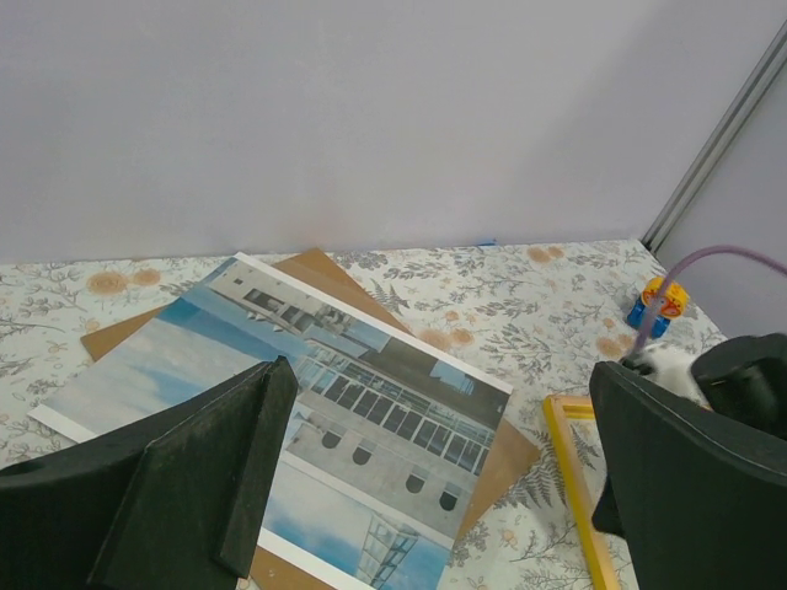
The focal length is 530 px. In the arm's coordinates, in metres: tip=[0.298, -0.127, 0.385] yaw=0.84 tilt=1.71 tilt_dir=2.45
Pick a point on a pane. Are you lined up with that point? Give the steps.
Pane: pixel (381, 406)
Where the gripper would land if lowered straight down: below the image
Error right in the image: about 0.028 m
Error up in the image: about 0.255 m
Image right, in the arm's axes = (cos(yaw), sin(yaw)) = (cos(0.84), sin(0.84)) = (0.667, 0.745)
Image up, in the arm's axes = (-sin(yaw), cos(yaw)) = (-0.745, 0.667)
Move = error right * image right + error up * image up = 0.028 * (0.667, 0.745) + 0.255 * (-0.745, 0.667) = (-0.171, 0.191) m
Target = tip + move = (0.298, -0.127) + (-0.171, 0.191) = (0.127, 0.064) m
Distance to move = sqrt((-0.171)^2 + 0.191^2) = 0.256 m
Lined up (within 0.02 m)? 0.256 >= 0.02, so no
